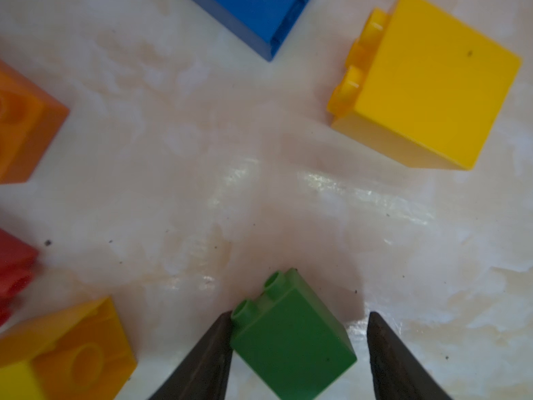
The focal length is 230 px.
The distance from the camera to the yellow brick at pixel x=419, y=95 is 6.2 centimetres.
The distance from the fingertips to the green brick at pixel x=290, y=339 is 1.2 centimetres.
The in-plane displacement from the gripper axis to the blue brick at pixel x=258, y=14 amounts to 1.3 centimetres to the left and 10.2 centimetres up.
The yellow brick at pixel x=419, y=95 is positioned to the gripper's right.
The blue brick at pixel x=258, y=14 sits 7.1 centimetres from the camera.
